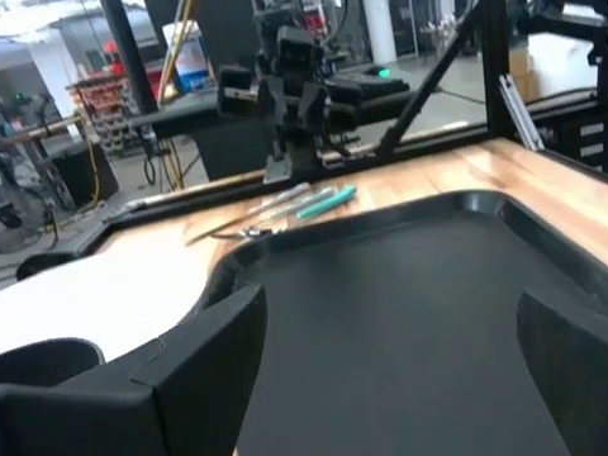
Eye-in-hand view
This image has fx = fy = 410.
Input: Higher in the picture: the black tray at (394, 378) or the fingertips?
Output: the fingertips
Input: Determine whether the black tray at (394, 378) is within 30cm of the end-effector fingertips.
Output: yep
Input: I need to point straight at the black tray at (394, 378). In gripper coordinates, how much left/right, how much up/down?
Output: 1.8cm right, 14.3cm down
